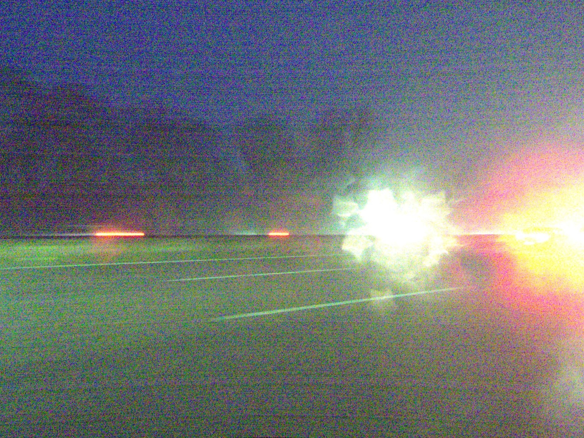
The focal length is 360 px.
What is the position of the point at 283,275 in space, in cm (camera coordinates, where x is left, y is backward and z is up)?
(23, -957, -145)

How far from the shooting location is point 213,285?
25.8ft

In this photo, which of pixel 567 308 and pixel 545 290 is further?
pixel 545 290

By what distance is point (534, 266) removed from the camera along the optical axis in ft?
42.9

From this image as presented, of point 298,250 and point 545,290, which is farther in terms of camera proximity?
point 298,250

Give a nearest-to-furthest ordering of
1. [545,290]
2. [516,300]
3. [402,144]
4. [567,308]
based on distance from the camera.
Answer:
[567,308]
[516,300]
[545,290]
[402,144]

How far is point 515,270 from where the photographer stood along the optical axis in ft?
38.6

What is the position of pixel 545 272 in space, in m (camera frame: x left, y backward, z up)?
(-7.83, -11.61, -1.58)

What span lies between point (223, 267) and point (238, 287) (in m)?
3.00

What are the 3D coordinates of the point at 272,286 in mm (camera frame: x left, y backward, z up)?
(457, -8075, -1469)

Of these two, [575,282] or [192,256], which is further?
[192,256]

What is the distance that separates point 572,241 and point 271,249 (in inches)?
546

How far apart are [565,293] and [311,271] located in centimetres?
588

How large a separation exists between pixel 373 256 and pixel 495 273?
4798 mm

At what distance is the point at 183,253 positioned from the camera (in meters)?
13.6

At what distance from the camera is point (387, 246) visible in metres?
19.6

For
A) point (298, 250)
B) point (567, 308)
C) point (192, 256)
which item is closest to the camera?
point (567, 308)

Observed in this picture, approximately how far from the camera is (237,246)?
14973 millimetres

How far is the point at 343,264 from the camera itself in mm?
12419

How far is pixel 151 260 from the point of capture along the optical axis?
11836 mm

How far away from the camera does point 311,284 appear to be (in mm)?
8426

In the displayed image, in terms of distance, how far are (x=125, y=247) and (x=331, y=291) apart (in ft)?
27.7

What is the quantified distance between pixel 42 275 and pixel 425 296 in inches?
352
